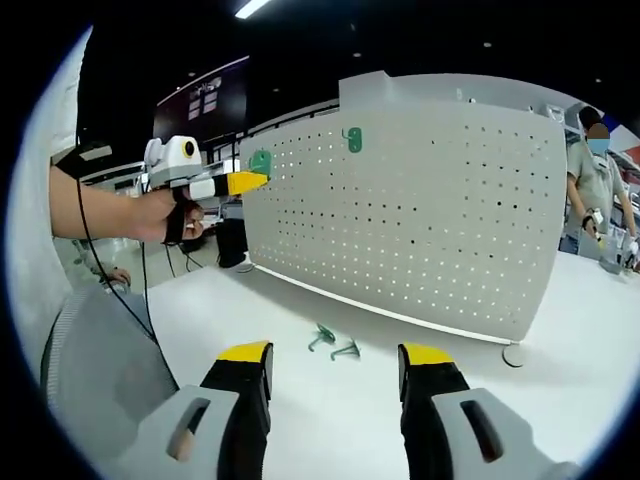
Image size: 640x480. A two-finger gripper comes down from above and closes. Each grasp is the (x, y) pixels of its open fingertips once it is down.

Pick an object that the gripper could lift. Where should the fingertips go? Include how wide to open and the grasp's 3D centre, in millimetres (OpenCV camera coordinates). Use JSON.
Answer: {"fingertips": [[322, 344], [327, 324]], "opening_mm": 50, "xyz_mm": [-12, 148, 334]}

